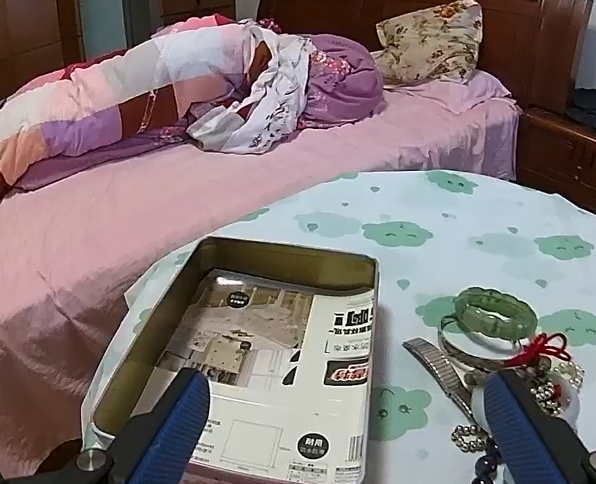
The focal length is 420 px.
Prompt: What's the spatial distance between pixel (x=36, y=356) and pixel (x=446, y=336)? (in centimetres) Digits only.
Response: 65.1

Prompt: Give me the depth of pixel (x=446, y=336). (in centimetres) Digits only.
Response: 30.8

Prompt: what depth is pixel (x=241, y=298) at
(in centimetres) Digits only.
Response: 34.6

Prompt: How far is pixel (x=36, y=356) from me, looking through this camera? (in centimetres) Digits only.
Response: 60.5

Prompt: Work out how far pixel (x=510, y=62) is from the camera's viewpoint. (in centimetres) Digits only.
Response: 135.9

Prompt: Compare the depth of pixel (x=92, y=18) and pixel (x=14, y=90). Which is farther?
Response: pixel (x=92, y=18)

